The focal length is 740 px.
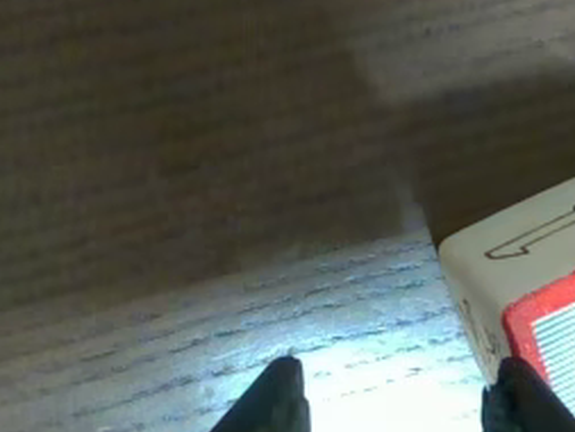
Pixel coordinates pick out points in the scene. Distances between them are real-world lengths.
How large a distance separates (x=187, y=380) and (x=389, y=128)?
50mm

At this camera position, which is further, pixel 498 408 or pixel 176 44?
pixel 176 44

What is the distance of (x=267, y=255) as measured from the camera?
11.8 centimetres

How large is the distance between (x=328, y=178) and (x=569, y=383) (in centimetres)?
4.6

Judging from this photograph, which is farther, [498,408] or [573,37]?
[573,37]

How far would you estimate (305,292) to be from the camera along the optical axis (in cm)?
12.0

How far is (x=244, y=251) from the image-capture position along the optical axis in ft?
0.384

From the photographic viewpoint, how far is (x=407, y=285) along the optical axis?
0.396 feet

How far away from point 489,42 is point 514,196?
0.085ft

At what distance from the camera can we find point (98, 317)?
0.386 feet

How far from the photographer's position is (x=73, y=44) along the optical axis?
108 mm

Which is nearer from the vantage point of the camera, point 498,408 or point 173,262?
point 498,408

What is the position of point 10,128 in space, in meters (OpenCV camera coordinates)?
(-0.039, -0.013, 0.110)

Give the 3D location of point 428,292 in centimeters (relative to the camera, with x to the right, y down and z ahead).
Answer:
(2.3, 1.2, 12.1)

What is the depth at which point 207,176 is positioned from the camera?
114 mm

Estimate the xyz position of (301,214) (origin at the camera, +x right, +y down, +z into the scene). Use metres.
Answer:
(0.002, 0.000, 0.116)

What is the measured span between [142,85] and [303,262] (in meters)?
0.036

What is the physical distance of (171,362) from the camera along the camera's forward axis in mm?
120

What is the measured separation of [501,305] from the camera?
3.61 inches

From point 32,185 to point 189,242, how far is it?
0.024 meters

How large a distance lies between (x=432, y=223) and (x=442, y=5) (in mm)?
35
